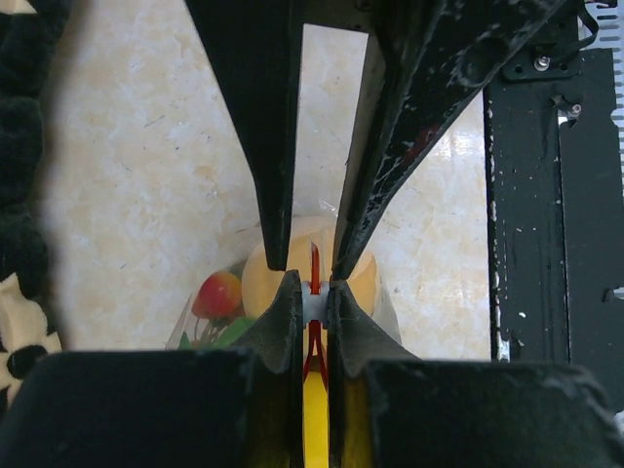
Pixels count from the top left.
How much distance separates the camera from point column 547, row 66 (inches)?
13.8
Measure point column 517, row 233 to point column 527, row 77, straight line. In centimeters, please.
14.7
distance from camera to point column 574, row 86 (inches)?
13.8
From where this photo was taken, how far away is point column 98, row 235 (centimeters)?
39.0
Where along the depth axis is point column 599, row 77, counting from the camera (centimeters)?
35.0
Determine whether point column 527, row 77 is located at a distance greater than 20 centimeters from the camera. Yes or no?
Yes.
